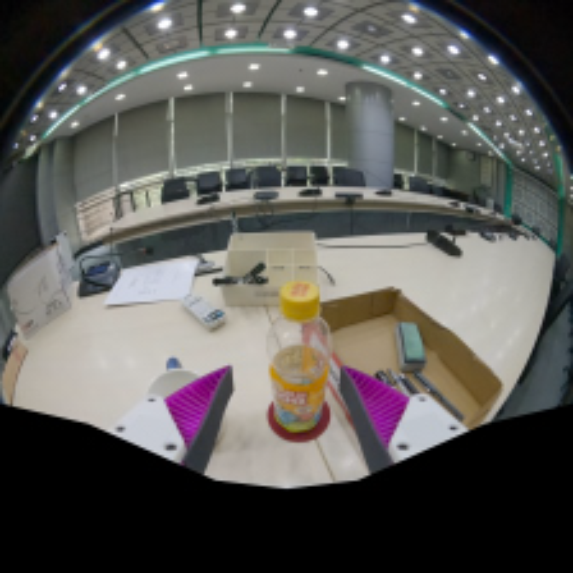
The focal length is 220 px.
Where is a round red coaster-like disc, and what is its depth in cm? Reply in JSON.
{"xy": [290, 436], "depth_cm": 24.8}
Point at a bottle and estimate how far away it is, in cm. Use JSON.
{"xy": [300, 344], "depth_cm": 17.3}
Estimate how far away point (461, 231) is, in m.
1.041
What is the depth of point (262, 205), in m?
1.702
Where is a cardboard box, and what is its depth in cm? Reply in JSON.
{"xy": [361, 326], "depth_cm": 44.0}
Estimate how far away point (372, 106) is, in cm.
295.3
